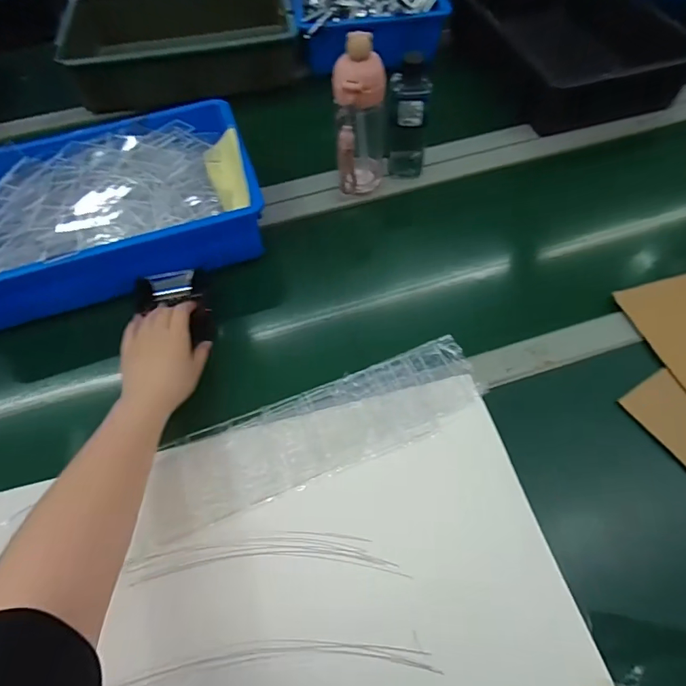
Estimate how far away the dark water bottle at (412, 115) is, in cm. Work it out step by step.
Endpoints: (414, 52), (402, 178)
Physical size ~ 17.9 cm
Size in pixels = sqrt((414 - 402)**2 + (178 - 52)**2) = 127 px
Focal length ~ 450 px
Depth = focal length * physical size / size in pixels = 450 * 17.9 / 127 = 63.4 cm
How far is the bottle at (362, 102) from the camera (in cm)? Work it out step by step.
Endpoints: (358, 30), (358, 195)
Physical size ~ 21.4 cm
Size in pixels = 195 - 30 = 165 px
Depth = focal length * physical size / size in pixels = 450 * 21.4 / 165 = 58.4 cm
